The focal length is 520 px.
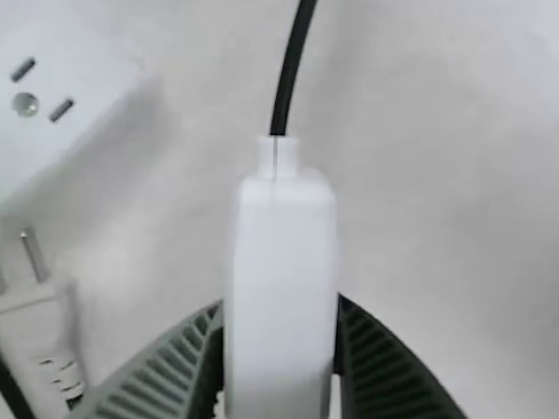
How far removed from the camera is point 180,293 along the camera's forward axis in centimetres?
15.6

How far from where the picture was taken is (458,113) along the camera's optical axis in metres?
0.139

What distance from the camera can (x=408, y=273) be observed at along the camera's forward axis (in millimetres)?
150

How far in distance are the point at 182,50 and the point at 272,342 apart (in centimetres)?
8.2

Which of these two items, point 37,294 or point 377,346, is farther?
point 37,294

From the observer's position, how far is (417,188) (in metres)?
0.145

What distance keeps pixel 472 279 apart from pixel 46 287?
127 mm

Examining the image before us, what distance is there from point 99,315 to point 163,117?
0.212ft

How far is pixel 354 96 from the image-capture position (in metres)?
0.140

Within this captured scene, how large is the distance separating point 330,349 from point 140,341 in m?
0.078

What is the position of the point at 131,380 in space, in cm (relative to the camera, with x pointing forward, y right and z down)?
(9.5, -2.8, 3.2)

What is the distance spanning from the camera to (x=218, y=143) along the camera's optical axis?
0.477 feet

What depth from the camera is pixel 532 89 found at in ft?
0.449

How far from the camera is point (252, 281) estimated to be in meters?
0.104

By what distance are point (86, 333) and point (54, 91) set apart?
77 millimetres

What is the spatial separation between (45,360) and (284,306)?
0.329 ft

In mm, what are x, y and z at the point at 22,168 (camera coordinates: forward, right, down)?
(128, -64, -10)

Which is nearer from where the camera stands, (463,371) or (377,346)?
(377,346)

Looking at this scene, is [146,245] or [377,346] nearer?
[377,346]

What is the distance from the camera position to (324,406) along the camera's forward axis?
0.351 ft

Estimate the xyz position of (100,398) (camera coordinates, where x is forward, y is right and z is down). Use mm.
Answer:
(91, -32, 34)
